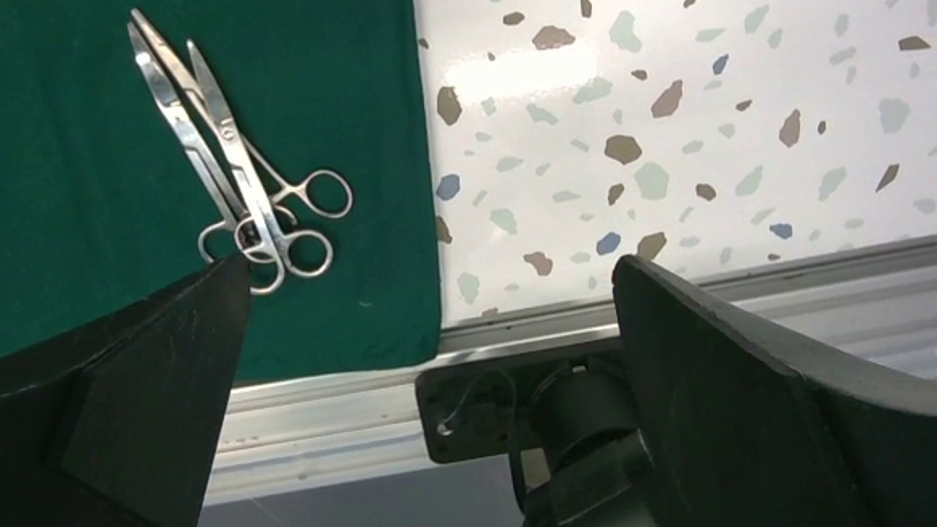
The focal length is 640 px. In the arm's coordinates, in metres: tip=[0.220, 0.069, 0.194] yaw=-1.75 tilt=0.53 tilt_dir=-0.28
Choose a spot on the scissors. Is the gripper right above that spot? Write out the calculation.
Scissors: pixel (286, 189)
Where the gripper would land: (413, 106)
Gap right in the picture ≈ -0.067 m
Gap up in the picture ≈ -0.043 m
Picture right, in the arm's axes = (cos(yaw), sin(yaw)) = (cos(-1.75), sin(-1.75)) = (-0.178, -0.984)
Picture up, in the arm's axes = (-sin(yaw), cos(yaw)) = (0.984, -0.178)
Move = gap right × picture right + gap up × picture up = -0.067 × (-0.178, -0.984) + (-0.043) × (0.984, -0.178) = (-0.030, 0.074) m
New position = tip + move = (0.220, 0.069) + (-0.030, 0.074) = (0.190, 0.143) m
Distance to move = √((-0.030)² + 0.074²) = 0.080 m
Lined up (within 0.02 m)? 0.080 ≥ 0.02, so no
